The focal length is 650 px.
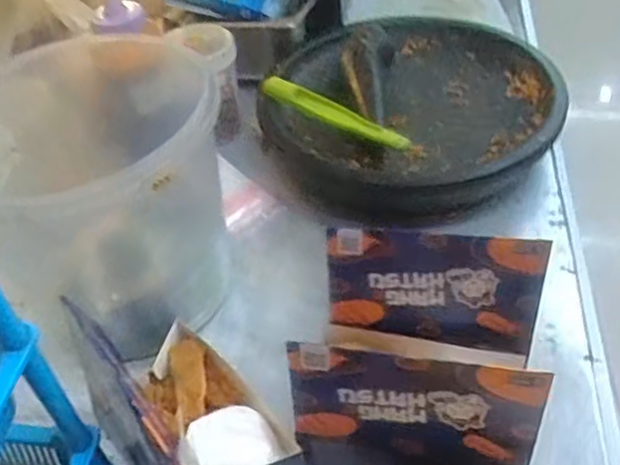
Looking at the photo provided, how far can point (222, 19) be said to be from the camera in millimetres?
886

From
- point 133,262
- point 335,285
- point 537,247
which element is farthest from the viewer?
point 133,262

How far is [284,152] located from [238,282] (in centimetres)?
15.5

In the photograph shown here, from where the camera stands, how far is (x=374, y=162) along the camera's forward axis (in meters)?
0.737

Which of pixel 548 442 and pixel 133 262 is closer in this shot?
pixel 548 442

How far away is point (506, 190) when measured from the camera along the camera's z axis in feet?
2.410

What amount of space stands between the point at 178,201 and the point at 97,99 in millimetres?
166

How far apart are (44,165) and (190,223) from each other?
0.532 ft

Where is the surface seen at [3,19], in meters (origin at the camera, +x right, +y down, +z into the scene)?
(-0.453, -0.314, 0.928)

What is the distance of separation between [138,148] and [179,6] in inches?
10.65

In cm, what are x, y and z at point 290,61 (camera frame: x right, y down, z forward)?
(-2.8, -24.5, 91.3)

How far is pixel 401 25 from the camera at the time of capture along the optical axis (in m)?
0.924

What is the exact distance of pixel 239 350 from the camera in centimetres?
63.4

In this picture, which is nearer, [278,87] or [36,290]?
[36,290]

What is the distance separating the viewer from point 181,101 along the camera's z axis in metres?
0.715

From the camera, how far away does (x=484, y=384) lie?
439 millimetres

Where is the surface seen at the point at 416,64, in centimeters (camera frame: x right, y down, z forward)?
(14.2, -22.5, 85.7)

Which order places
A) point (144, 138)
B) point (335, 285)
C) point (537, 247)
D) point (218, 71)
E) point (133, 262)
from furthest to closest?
point (218, 71) → point (144, 138) → point (133, 262) → point (335, 285) → point (537, 247)

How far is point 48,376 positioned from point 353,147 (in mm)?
431

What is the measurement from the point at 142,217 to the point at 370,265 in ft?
0.791

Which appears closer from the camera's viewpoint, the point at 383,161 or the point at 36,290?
the point at 36,290

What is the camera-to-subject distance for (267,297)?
67.9cm
